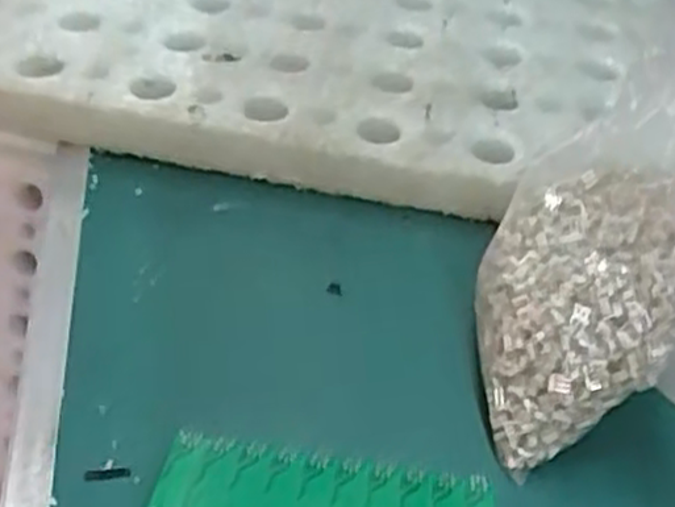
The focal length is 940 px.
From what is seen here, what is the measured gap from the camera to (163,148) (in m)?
0.574

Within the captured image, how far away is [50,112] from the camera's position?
56.8 centimetres

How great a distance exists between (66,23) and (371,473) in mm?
375

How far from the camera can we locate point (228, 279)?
0.583 metres

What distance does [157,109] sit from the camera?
561mm

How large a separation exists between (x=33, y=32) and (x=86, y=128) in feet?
0.269

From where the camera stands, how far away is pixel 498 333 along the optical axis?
1.386 ft

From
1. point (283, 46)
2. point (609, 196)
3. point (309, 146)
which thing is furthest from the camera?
point (283, 46)

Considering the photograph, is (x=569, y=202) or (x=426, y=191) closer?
(x=569, y=202)

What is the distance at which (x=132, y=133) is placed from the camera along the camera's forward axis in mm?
569

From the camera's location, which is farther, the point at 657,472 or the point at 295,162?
the point at 295,162

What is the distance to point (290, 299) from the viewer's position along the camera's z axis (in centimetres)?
58.1

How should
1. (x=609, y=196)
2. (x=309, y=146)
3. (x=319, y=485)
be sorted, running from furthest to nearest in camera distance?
1. (x=309, y=146)
2. (x=609, y=196)
3. (x=319, y=485)

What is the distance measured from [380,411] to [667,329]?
9.54 inches

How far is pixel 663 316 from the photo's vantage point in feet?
1.318

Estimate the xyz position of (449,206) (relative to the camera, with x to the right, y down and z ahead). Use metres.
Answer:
(0.068, -0.029, 0.562)

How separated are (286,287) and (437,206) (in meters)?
0.104

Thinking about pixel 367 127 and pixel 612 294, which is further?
pixel 367 127

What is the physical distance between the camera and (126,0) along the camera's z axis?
0.679m

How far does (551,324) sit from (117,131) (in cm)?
29.6

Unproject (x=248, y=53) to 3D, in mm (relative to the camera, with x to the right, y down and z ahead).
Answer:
(-59, -133, 630)

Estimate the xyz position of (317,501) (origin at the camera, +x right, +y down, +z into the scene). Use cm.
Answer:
(-0.8, 10.1, 38.9)

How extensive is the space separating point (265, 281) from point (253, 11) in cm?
22.7
